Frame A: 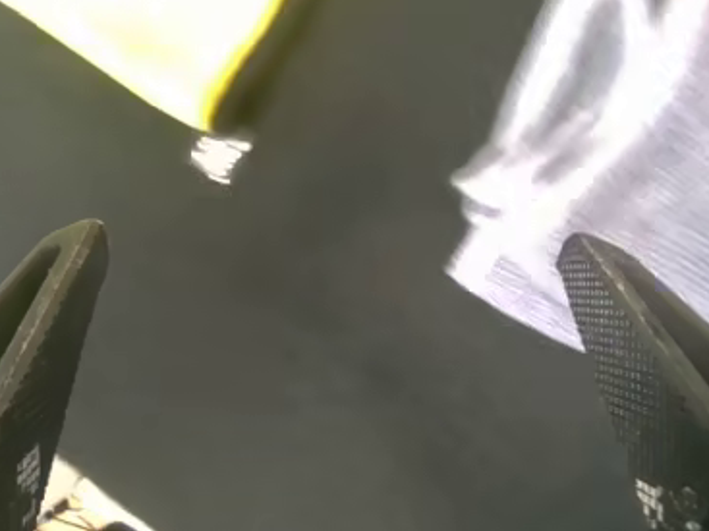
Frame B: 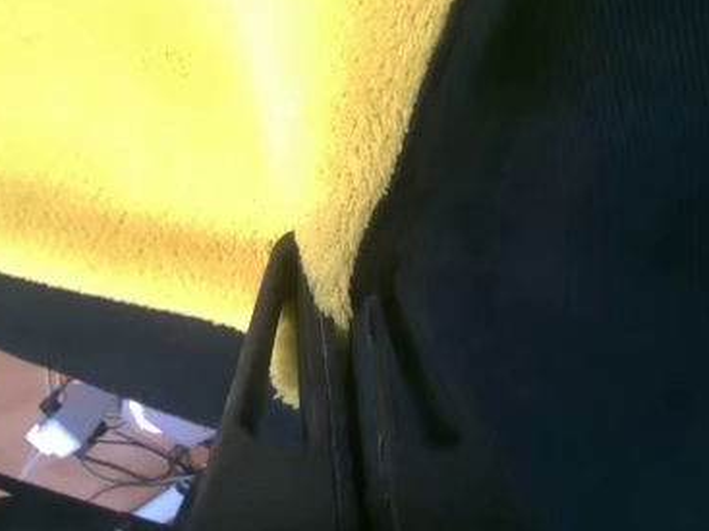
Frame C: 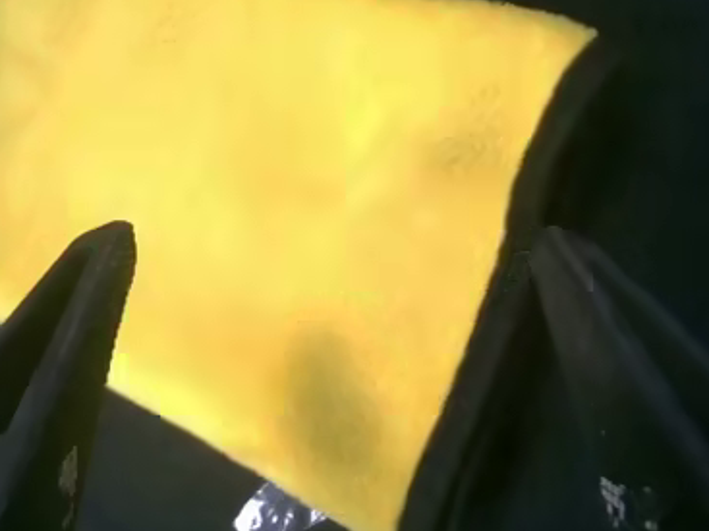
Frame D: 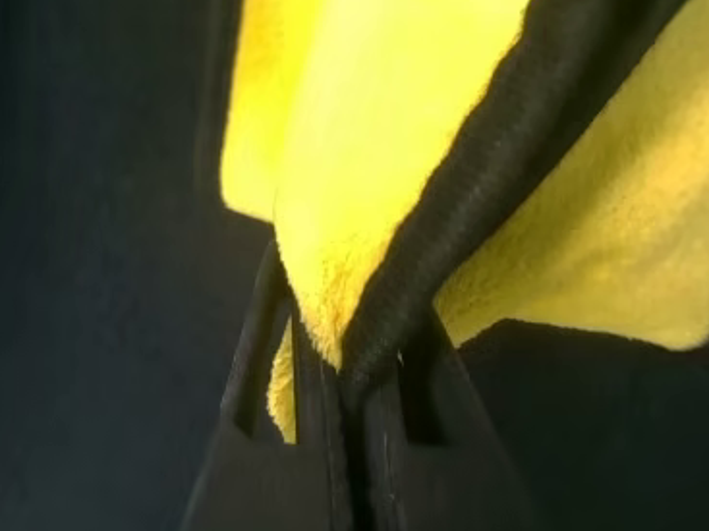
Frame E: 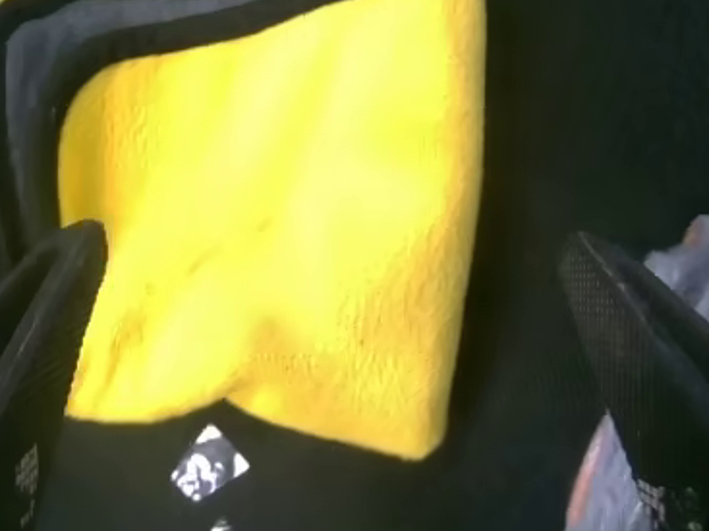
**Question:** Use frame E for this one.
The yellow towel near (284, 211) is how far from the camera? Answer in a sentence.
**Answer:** Measured from the camera, the yellow towel near (284, 211) is 0.184 m away.

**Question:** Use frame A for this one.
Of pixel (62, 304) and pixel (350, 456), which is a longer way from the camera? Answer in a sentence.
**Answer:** Looking at pixel (62, 304) and pixel (350, 456), the one further back is pixel (350, 456).

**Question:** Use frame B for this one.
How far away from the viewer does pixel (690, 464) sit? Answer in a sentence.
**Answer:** The distance from the camera to pixel (690, 464) is 0.214 m.

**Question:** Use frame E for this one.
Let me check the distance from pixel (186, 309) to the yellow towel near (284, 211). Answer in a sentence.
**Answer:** The yellow towel near (284, 211) lies at a distance from pixel (186, 309) of about 0.045 m.

